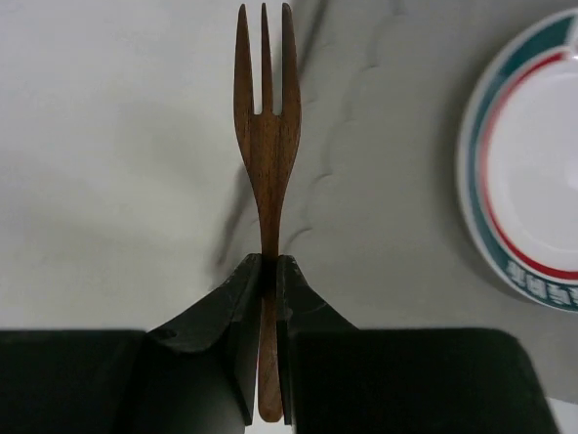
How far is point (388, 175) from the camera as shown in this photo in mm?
252

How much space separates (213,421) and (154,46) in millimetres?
239

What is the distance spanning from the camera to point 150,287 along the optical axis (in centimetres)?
25.3

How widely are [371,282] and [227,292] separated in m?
0.176

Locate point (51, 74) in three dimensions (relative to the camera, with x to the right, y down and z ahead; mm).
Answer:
(-148, -89, 237)

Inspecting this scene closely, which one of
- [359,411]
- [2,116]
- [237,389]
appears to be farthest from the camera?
[2,116]

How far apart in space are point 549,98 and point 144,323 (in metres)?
0.312

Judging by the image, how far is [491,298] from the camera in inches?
10.61

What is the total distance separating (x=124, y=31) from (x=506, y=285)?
0.308 metres

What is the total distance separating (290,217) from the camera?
242mm

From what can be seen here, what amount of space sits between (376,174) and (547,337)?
7.05 inches

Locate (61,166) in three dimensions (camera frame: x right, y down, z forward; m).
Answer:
(-0.144, -0.032, 0.242)

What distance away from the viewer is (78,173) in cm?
24.3

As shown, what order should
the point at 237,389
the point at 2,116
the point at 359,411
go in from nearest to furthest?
the point at 359,411 → the point at 237,389 → the point at 2,116

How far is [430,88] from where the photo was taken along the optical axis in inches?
9.79

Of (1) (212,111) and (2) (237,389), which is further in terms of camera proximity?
(1) (212,111)

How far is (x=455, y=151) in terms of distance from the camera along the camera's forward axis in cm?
25.6

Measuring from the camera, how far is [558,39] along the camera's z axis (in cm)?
24.8

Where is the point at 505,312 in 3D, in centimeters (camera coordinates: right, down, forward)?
(15.6, 6.9, 27.2)

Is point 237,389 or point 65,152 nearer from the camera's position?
point 237,389

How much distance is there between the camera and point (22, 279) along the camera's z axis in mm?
245

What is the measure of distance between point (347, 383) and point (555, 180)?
0.973 feet
